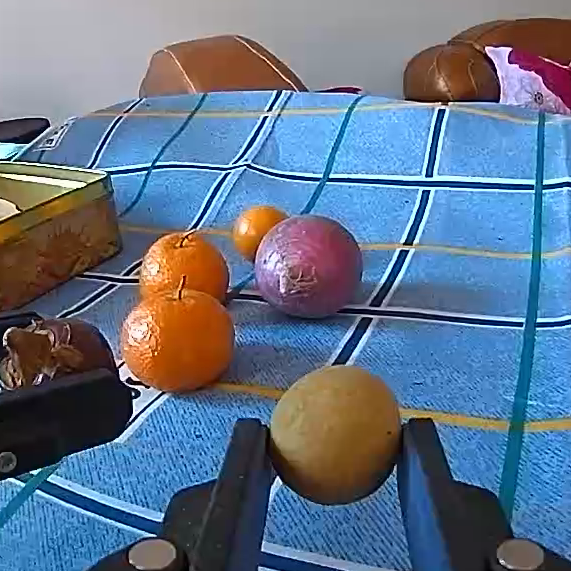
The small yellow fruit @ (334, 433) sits 11 cm from the camera.
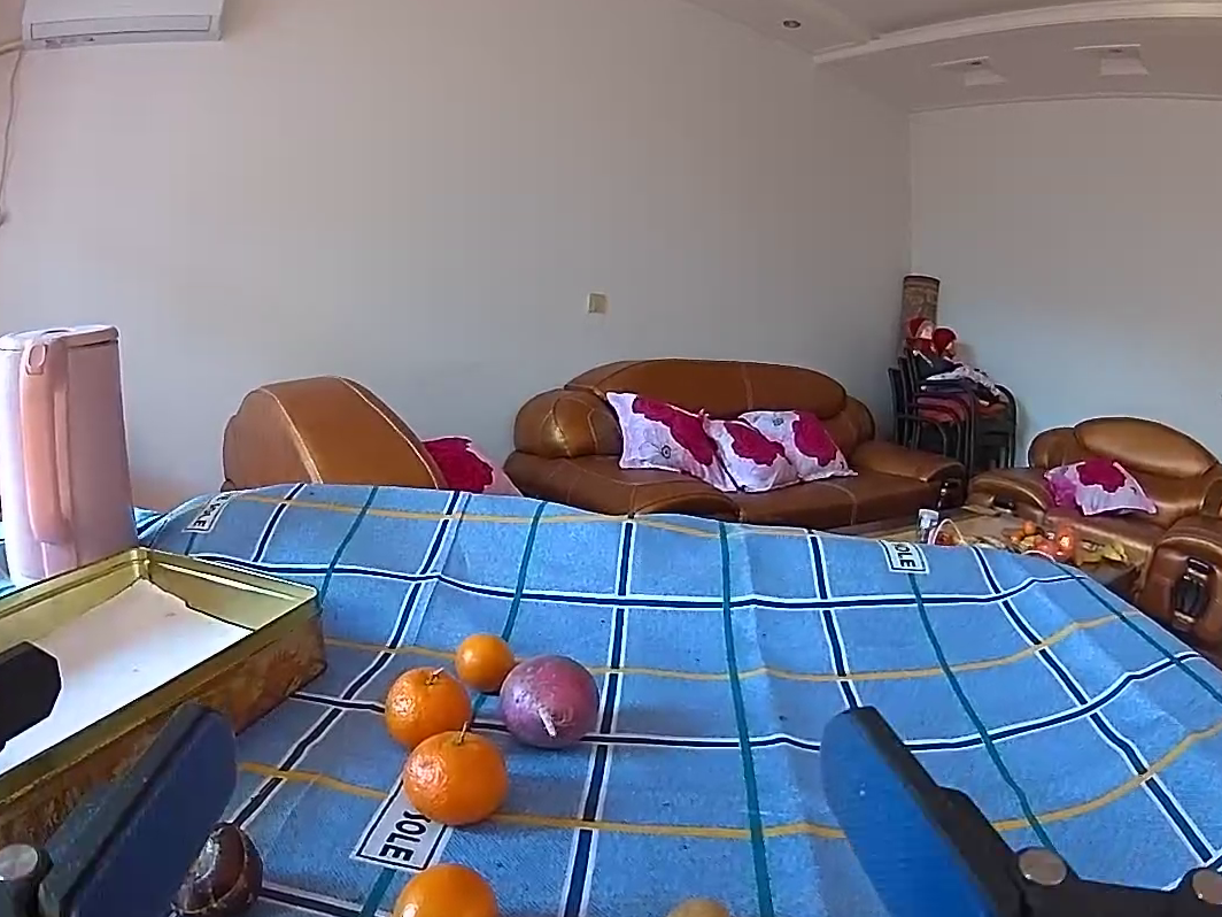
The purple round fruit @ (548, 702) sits 34 cm from the camera.
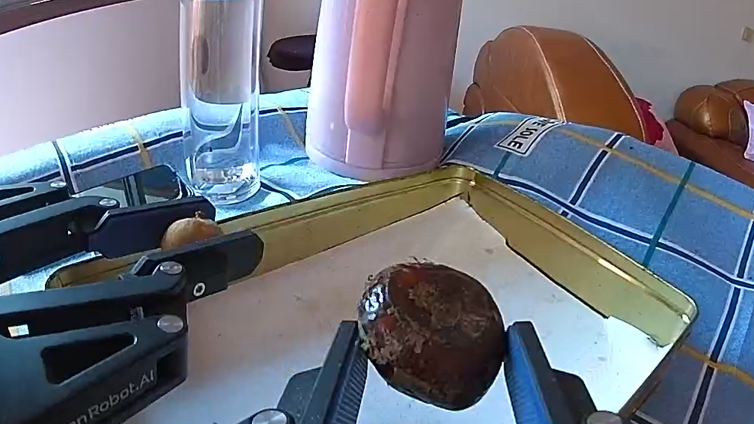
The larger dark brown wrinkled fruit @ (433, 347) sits 11 cm from the camera.
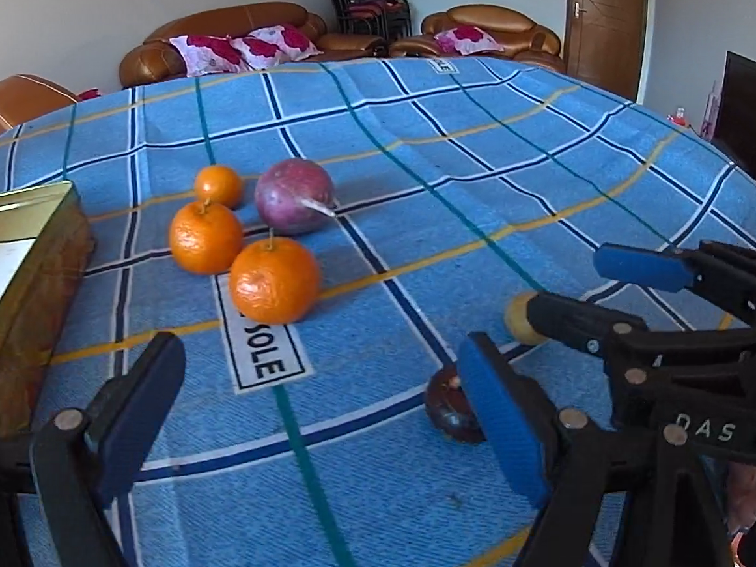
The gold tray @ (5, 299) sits 15 cm from the camera.
